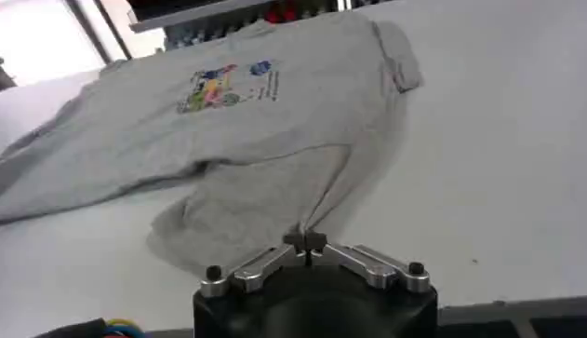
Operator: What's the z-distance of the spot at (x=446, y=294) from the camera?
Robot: 18.1 cm
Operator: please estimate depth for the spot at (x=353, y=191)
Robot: 26.2 cm
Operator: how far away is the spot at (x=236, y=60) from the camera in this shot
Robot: 53.6 cm
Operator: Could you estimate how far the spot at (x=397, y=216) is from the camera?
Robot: 23.0 cm
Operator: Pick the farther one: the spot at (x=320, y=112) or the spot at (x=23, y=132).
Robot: The spot at (x=23, y=132)
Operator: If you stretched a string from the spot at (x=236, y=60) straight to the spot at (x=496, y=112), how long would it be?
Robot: 40.5 cm
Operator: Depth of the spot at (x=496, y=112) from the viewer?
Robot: 28.8 cm
